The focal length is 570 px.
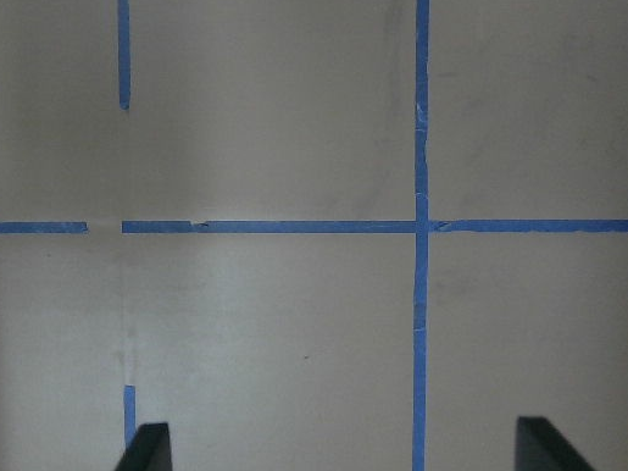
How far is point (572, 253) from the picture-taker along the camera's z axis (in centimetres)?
45.5

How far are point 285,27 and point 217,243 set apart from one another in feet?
0.605

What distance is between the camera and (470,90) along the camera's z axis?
449 mm

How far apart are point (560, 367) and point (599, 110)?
0.206m

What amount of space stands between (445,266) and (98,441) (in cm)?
33.5

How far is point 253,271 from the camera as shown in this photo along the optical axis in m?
0.472

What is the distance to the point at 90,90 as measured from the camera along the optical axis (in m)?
0.468

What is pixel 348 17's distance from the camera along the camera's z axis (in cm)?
45.1

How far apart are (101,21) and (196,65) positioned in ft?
0.290

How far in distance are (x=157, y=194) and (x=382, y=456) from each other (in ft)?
0.948

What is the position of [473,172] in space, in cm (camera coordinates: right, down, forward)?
(12.7, -5.0, 45.5)

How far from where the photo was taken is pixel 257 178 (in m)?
0.466

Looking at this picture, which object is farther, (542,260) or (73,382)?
(73,382)

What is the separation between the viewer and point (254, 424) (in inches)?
19.03

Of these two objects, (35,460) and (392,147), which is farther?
(35,460)

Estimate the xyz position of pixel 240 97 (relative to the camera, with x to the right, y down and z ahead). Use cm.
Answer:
(-6.0, -11.3, 46.1)

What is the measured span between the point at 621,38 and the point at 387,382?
32.6cm

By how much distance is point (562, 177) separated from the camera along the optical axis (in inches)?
17.74

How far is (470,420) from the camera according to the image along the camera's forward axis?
0.471 meters

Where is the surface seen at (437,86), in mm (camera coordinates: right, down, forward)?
(97, -118, 451)
